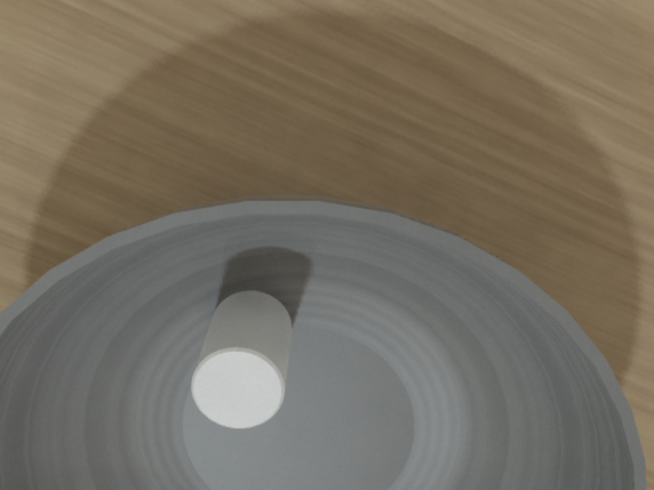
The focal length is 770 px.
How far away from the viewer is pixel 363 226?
194mm

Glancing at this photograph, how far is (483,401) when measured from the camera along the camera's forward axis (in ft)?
0.763

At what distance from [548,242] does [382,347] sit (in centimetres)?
5.8

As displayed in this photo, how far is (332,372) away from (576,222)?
86 mm

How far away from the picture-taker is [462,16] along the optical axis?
0.203 meters

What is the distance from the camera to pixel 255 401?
19.5cm

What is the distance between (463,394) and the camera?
23.5cm

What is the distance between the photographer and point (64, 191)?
0.221m

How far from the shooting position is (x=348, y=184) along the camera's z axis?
22.0cm

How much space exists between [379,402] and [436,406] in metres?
0.018

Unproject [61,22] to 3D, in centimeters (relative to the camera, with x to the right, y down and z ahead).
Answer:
(-7.0, -5.9, 20.5)

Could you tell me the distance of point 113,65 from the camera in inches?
8.21

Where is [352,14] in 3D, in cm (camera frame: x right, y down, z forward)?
(0.7, -6.1, 20.3)

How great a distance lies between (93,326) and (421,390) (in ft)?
0.325
